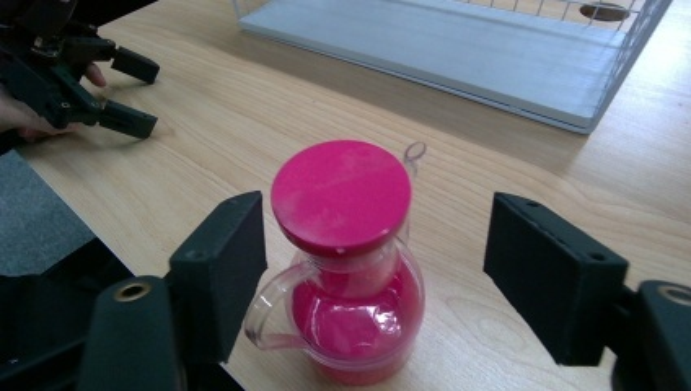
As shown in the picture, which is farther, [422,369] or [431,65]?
[431,65]

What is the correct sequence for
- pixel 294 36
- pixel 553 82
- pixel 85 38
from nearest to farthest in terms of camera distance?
1. pixel 553 82
2. pixel 85 38
3. pixel 294 36

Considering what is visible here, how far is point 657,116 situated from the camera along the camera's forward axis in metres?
0.29

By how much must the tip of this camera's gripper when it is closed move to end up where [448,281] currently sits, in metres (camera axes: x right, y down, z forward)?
(0.053, 0.045, 0.099)

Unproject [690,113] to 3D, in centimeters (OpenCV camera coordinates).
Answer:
(28.0, -6.6, 28.6)

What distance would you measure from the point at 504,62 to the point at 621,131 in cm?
11.2

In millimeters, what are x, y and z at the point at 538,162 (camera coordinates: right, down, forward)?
(146, -25, 265)

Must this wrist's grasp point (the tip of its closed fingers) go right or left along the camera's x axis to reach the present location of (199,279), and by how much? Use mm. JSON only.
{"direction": "left", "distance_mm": 37}

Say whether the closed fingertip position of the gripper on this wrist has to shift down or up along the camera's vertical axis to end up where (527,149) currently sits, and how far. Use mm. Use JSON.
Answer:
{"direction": "up", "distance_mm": 42}

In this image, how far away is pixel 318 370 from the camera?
0.606 feet

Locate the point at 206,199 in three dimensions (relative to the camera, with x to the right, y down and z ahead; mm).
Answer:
(-105, 3, 268)

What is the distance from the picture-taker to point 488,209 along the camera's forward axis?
0.24 meters

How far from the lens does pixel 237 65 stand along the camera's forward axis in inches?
15.37

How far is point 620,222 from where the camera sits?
8.94 inches

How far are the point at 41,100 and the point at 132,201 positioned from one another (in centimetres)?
10.0

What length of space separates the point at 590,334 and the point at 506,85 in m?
0.28

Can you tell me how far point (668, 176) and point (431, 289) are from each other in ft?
0.63

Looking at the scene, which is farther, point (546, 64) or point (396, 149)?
point (546, 64)

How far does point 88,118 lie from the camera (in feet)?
0.92

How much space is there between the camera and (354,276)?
0.383ft

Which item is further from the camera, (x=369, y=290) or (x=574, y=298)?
(x=369, y=290)

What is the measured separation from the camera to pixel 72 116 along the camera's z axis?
271mm

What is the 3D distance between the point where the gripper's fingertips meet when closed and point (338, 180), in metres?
0.02

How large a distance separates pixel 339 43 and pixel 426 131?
5.85 inches

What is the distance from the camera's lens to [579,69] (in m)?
0.31

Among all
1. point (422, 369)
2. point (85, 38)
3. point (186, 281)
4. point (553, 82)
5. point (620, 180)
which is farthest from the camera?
point (85, 38)

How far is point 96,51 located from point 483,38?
0.38 meters
